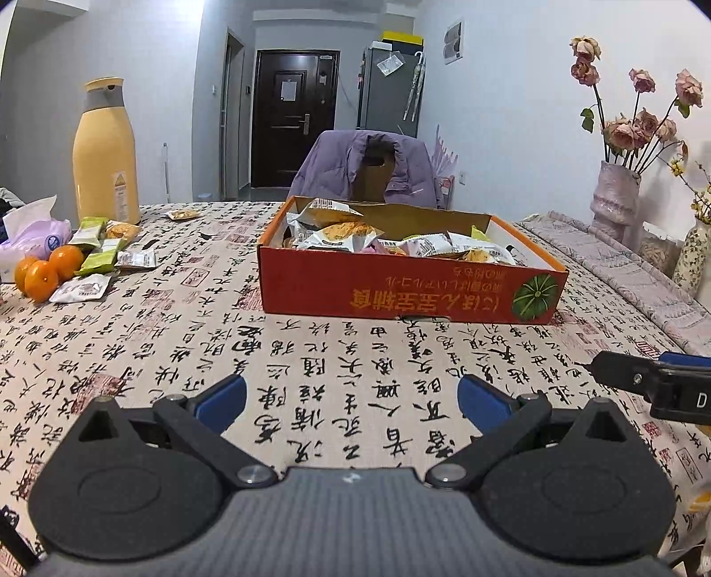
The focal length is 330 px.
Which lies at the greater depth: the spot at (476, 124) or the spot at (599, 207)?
spot at (476, 124)
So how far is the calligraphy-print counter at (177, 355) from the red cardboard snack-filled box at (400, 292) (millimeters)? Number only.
207
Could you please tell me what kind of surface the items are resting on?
A table with a calligraphy-print covering.
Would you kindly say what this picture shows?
A gripper's two dark jaws with blue tips are in front of a table that holds a red cardboard box of packaged snacks, along with fruit, a yellow jug and flowers in vases.
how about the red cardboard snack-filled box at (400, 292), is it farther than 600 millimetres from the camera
no
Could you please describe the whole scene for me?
A red cardboard box filled with packaged snacks sits on a table covered in a character-print pattern, with orange fruit, small packets and a yellow jug to the left and vases of flowers to the right. A chair with a purple garment draped over it stands behind the table, and a dark door and a grey cabinet are visible at the back of the room. Part of a gripper with blue-tipped jaws fills the bottom of the view.
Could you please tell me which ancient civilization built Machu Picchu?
Machu Picchu was built by the Inca civilization.
